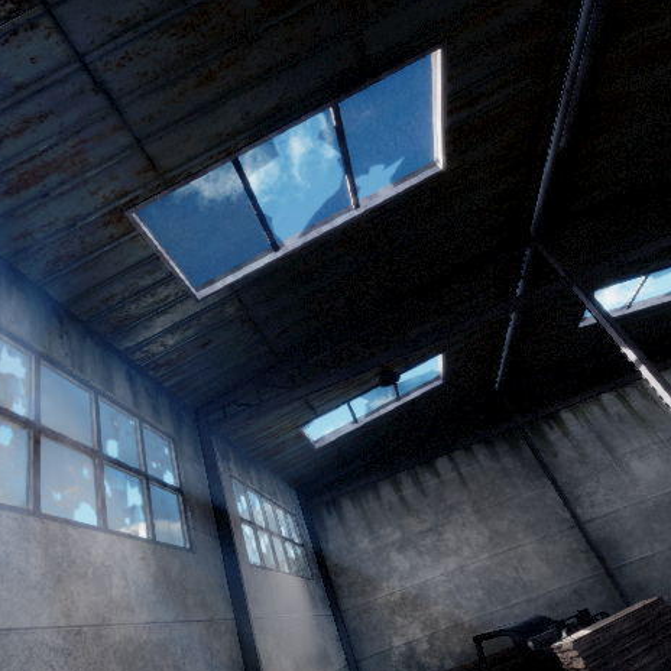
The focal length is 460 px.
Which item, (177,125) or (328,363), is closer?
(177,125)

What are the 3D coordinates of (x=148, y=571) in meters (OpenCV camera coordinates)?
(-2.39, 3.01, 5.56)

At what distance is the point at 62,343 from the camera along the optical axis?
19.1 feet

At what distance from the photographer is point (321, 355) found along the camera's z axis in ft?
31.8

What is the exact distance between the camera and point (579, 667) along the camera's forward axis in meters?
6.73

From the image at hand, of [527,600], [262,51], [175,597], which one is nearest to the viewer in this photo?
[262,51]

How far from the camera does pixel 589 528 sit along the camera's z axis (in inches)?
563

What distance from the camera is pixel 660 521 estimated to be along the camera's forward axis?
14.1 meters

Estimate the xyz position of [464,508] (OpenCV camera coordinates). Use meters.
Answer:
(4.13, 5.67, 15.19)

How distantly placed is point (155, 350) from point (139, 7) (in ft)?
16.2

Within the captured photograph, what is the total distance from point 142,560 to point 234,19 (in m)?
6.22

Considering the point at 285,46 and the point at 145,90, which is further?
the point at 285,46

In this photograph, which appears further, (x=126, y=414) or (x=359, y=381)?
(x=359, y=381)

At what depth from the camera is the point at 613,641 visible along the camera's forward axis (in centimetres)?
719

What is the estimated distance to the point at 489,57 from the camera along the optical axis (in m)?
6.46

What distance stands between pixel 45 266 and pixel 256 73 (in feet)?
11.5

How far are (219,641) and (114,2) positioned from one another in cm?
794

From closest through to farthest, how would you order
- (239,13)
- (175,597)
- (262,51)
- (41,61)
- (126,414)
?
(41,61), (239,13), (262,51), (175,597), (126,414)

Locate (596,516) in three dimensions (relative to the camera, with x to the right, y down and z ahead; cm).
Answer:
(780, 554, 1442)

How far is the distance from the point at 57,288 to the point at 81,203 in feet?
4.49

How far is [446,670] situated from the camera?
515 inches

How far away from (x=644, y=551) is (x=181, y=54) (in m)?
16.5

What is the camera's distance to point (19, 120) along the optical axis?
4445 mm
